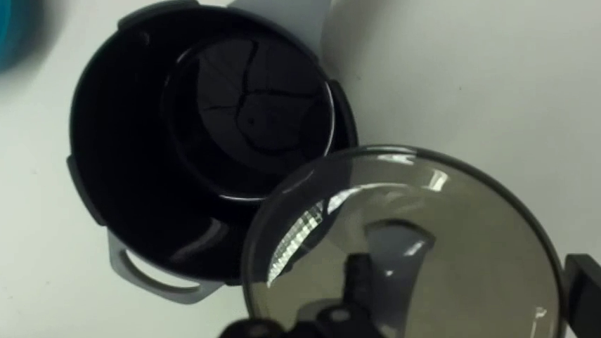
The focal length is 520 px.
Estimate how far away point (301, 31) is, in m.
0.198
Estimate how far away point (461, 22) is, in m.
0.266
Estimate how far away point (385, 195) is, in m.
0.158
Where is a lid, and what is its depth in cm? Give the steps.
Pixel: (393, 204)
Opposite edges: (264, 203), (562, 316)
Size in pixels = sqrt((562 - 264)**2 + (316 - 203)**2) = 319 px
Physical size ~ 10.2 cm
Depth = focal length * physical size / size in pixels = 520 * 10.2 / 319 = 16.6 cm
